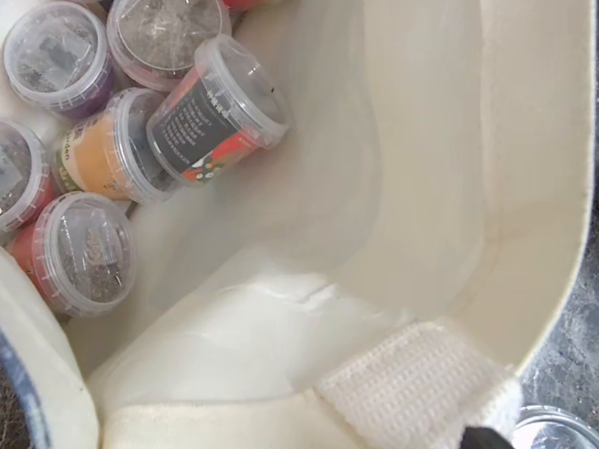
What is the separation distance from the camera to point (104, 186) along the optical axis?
28.6cm

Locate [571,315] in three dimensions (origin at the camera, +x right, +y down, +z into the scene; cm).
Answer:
(16.8, 5.1, 35.6)

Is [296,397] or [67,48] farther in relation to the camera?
[67,48]

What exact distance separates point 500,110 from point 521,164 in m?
0.015

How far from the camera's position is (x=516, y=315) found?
14.2cm

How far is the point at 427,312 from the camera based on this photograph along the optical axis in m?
0.157

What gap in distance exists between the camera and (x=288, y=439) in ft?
0.406

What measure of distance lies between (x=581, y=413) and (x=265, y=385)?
281mm

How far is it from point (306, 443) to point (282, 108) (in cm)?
19.8

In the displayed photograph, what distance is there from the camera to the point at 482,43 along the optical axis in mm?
154

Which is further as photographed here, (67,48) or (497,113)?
(67,48)

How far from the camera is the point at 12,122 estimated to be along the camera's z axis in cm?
27.5

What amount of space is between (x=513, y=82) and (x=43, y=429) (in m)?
0.142

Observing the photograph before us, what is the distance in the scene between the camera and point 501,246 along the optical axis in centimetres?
15.4

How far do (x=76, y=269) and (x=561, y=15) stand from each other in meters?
0.244

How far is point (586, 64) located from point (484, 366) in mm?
77

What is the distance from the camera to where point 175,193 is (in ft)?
1.000

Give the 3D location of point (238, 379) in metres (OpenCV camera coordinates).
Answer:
(-0.017, 0.038, 0.135)

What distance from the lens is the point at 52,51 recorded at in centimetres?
29.2

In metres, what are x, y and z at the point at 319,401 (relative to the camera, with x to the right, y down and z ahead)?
(0.004, 0.041, 0.133)
